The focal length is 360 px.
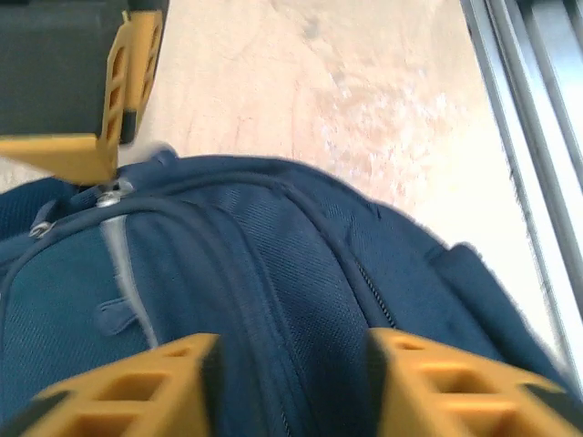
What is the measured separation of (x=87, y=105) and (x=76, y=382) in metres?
0.077

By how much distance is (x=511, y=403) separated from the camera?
0.186 ft

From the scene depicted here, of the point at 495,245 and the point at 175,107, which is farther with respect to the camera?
the point at 175,107

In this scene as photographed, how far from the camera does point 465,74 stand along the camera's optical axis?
0.270 meters

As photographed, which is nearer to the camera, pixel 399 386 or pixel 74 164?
pixel 399 386

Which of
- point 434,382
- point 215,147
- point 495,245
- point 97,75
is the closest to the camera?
point 434,382

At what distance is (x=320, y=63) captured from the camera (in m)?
0.298

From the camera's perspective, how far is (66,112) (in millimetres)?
104

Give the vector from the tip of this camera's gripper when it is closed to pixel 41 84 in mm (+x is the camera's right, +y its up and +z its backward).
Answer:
(-71, 72, -6)

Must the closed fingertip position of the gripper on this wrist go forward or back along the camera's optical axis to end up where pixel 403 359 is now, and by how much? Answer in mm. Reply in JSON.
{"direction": "back", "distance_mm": 21}

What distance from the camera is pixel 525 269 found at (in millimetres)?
227

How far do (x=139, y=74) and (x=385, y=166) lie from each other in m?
0.178

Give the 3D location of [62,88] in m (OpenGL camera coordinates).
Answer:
(-0.065, 0.037, -0.101)

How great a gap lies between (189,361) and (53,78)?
0.087 meters

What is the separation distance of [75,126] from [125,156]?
0.730 ft

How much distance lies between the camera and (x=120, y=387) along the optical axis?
2.83 inches

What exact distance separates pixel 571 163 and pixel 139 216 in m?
0.276

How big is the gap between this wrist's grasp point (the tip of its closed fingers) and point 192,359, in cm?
2.8

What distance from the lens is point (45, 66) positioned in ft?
0.322

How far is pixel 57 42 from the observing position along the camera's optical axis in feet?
0.315

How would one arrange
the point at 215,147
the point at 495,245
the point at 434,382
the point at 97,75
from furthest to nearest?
1. the point at 215,147
2. the point at 495,245
3. the point at 97,75
4. the point at 434,382

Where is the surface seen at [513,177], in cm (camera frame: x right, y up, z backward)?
(15.7, 2.7, -24.5)

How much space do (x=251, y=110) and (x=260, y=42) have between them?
0.070 meters

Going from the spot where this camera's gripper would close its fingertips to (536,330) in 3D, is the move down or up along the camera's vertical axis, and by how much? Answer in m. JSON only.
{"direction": "down", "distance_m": 0.037}

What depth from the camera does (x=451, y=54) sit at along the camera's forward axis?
0.276 meters

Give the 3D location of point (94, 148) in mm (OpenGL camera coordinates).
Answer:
(-60, 21, -110)

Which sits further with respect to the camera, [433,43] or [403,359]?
[433,43]
